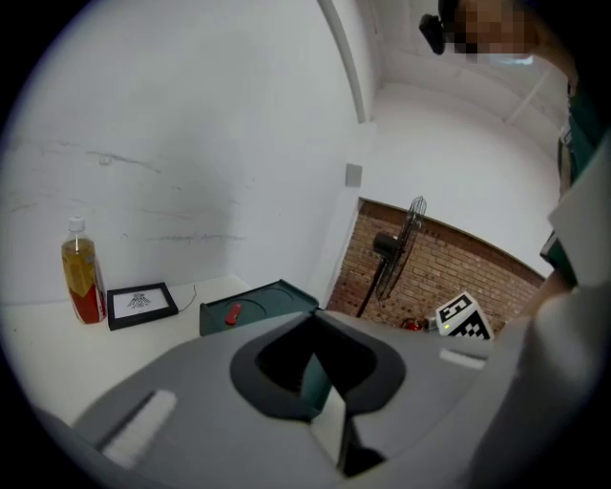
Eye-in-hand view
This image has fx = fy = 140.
Q1. Estimate the camera's range to pixel (411, 287). I need it in cm. A rough figure will do.
A1. 123

Q2. How far does pixel (430, 161) lie from the point of view of this shot in cm? A rough figure will do.
A2. 98

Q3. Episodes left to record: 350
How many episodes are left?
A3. There are 350 episodes left to record.

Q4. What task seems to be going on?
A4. A gripper seems to be handling items on a white table, though the exact task isn't clear.

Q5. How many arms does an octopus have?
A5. Eight arms

Q6. Range to the box at (253, 310) in cm? A rough figure will do.
A6. 26

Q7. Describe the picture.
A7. A fisheye view from a grey gripper shows a white table with a bottle, a black-framed picture and a dark green tray holding a red object, with a fan and a brick wall behind and a person at the right.

